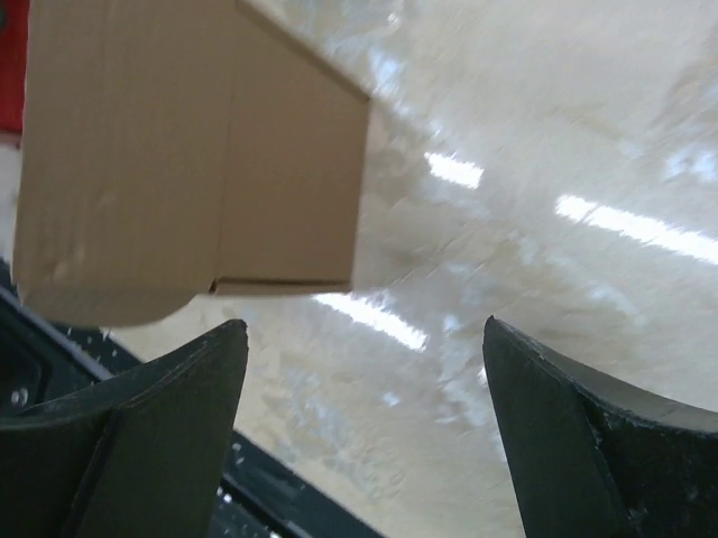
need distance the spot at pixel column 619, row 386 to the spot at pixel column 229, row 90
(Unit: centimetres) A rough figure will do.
15 centimetres
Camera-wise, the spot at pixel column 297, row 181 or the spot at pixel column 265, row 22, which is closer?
the spot at pixel column 265, row 22
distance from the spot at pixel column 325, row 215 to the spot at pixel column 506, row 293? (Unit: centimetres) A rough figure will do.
10 centimetres
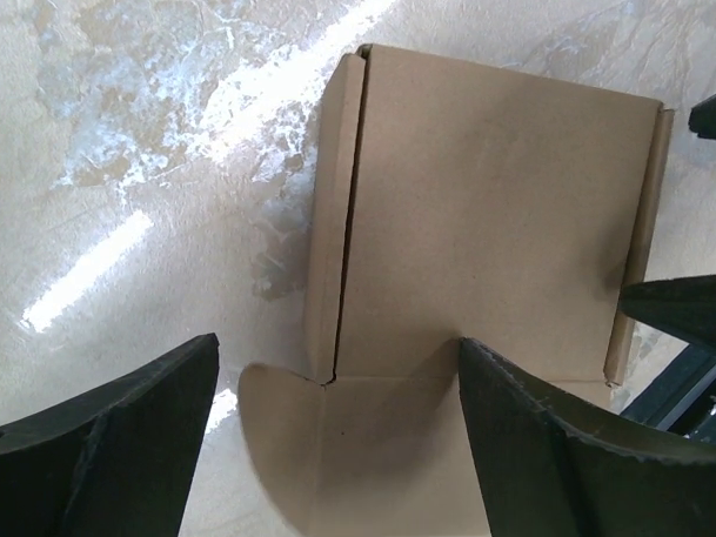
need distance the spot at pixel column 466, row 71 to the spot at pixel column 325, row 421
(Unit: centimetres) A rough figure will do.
12 centimetres
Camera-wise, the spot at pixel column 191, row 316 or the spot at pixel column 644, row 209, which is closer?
the spot at pixel column 644, row 209
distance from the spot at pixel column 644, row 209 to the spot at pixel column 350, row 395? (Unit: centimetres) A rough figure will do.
12 centimetres
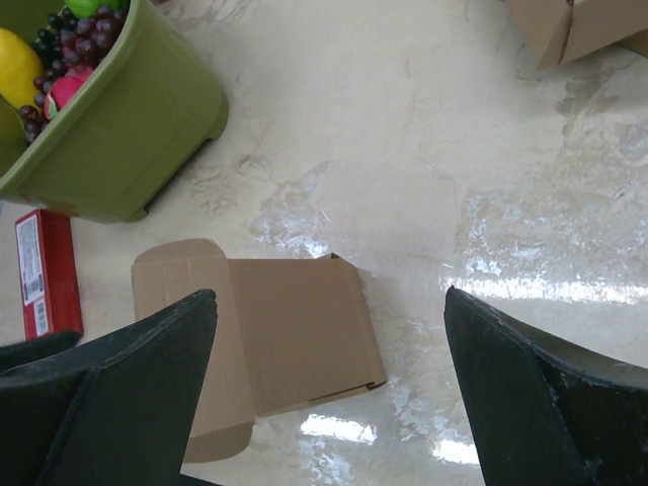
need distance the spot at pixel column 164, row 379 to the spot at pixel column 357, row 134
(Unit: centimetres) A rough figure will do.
36 centimetres
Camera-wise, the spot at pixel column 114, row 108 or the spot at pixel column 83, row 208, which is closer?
the spot at pixel column 114, row 108
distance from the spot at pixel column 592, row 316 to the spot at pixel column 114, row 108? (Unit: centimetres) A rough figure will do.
45 centimetres
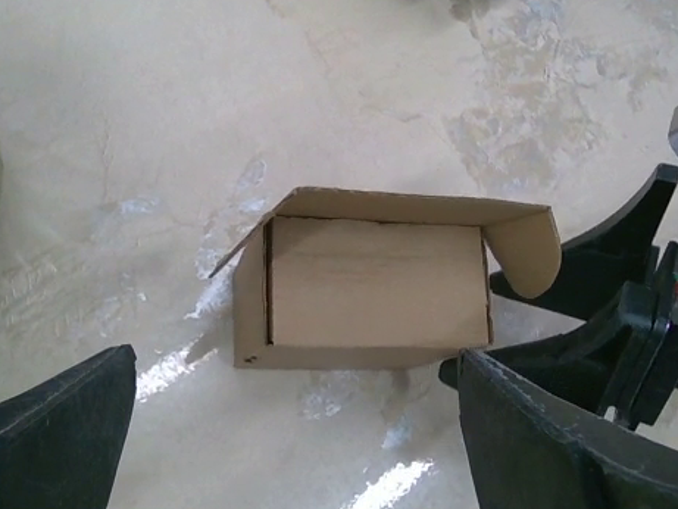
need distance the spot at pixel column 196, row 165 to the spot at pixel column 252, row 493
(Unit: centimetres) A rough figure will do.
20 centimetres
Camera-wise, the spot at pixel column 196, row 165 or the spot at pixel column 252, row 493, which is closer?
the spot at pixel column 252, row 493
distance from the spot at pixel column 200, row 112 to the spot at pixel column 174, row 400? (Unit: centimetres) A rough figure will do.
19 centimetres
